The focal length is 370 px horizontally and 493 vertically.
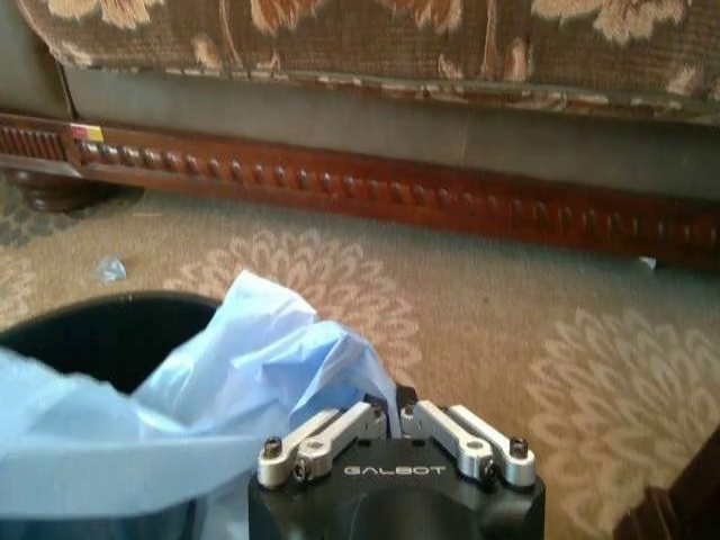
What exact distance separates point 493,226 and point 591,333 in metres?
0.212

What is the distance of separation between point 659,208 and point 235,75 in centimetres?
66.5

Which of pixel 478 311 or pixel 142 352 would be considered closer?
pixel 142 352

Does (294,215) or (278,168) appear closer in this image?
(278,168)

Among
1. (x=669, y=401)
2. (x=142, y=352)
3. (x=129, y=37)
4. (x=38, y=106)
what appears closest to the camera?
(x=142, y=352)

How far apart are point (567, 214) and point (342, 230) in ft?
1.352

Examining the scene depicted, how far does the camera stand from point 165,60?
1.602ft

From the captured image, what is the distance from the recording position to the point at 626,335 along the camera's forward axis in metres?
0.614

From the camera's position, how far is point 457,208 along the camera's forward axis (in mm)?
610

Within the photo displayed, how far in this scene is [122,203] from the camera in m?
0.784

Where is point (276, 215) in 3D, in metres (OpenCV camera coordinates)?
(-0.187, -0.099, 0.780)

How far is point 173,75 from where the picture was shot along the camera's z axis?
57.3cm

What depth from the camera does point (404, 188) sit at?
606 mm

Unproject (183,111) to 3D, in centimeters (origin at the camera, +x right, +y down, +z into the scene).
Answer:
(-29.8, -20.6, 60.4)

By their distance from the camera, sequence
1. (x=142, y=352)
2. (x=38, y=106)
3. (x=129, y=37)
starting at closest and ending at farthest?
(x=142, y=352) < (x=129, y=37) < (x=38, y=106)

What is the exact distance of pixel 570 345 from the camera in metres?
0.592

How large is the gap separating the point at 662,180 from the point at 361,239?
506mm

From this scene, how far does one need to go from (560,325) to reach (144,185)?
753mm

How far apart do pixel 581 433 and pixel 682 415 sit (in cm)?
16.5

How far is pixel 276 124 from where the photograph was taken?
59.6 cm

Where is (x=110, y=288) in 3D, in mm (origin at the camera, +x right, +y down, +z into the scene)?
(-430, 14, 617)

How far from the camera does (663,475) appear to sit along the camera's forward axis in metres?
0.459
